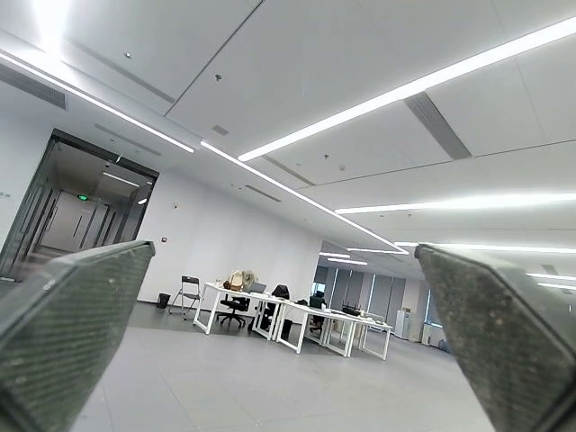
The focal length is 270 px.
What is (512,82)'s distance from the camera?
1.778 m

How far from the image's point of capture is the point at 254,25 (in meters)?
1.850

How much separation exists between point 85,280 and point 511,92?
2.549 m

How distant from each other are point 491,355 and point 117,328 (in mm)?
90

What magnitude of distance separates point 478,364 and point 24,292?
9.4 centimetres

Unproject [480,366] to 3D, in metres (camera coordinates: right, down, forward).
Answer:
(0.044, 0.031, 0.062)

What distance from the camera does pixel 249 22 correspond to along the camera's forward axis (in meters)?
1.840

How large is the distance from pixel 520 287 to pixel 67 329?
0.090m

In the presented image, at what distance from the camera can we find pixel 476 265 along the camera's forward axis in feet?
0.208

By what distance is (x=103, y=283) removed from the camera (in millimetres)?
64

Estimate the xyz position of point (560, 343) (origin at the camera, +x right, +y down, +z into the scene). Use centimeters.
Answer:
(4.7, 1.9, 4.6)

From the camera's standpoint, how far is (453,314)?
7.2 cm

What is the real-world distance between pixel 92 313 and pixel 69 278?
0.011 meters

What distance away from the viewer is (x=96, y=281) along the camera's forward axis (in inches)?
2.41

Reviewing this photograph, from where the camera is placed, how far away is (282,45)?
6.353 ft

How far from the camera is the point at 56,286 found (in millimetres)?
51

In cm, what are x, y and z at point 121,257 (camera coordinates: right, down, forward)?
(-4.4, 0.7, 7.3)

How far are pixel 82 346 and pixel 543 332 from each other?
0.089 metres
